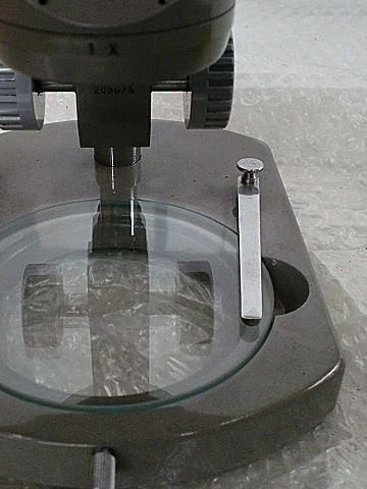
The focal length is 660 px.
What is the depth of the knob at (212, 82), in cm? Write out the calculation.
Edges: (231, 35), (226, 127)
True size: about 3.2 cm
Apparent size = sqrt((231 - 226)^2 + (127 - 35)^2) = 92 px
Depth = focal length * true size / apparent size = 660 * 3.2 / 92 = 23.0 cm
